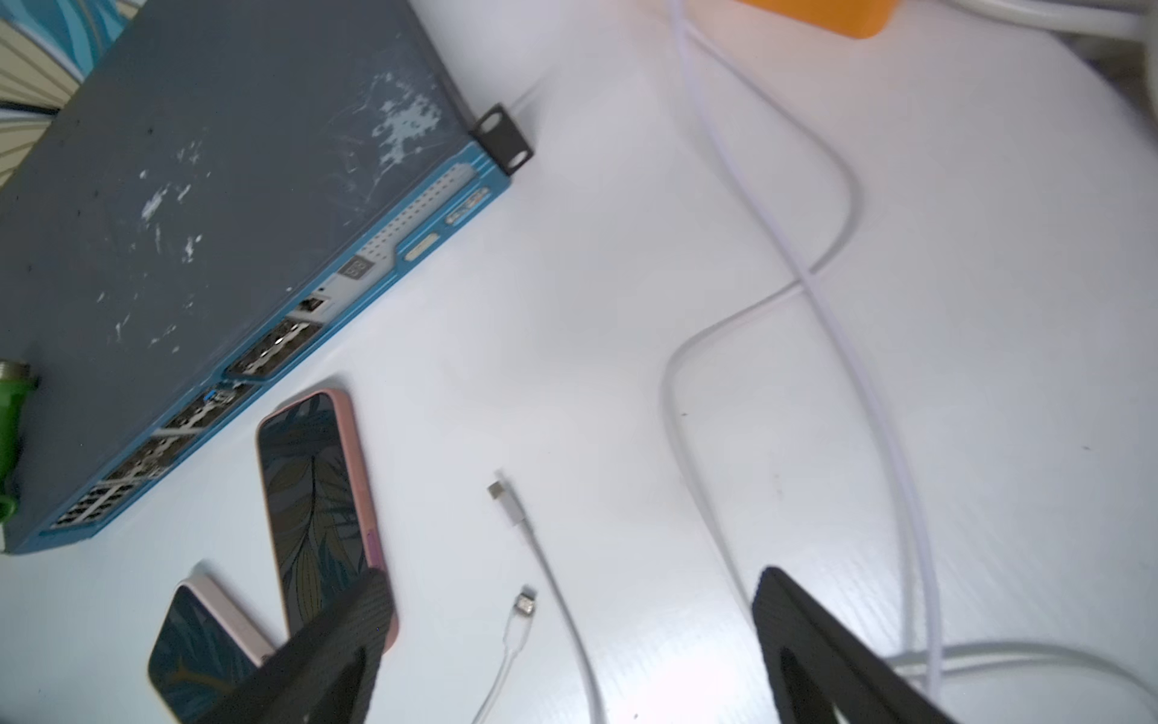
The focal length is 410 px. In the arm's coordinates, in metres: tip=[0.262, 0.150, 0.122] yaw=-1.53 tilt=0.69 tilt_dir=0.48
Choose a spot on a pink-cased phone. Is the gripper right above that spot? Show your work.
Pink-cased phone: at (311, 408)
Spot straight below the gripper: (645, 502)
Gap right in the picture ≈ -0.210 m
Gap up in the picture ≈ 0.043 m
Picture right, in the arm's axes = (cos(yaw), sin(yaw)) = (cos(-1.53), sin(-1.53)) = (0.041, -0.999)
Picture up, in the arm's axes = (-sin(yaw), cos(yaw)) = (0.999, 0.041)
Move = gap right · picture right + gap up · picture up = -0.210 · (0.041, -0.999) + 0.043 · (0.999, 0.041) = (0.034, 0.212) m
New position = tip + move = (0.262, 0.150) + (0.034, 0.212) = (0.296, 0.362) m
Length of the move = √(0.034² + 0.212²) = 0.215 m
Lined up (within 0.02 m)? 0.215 ≥ 0.02, so no
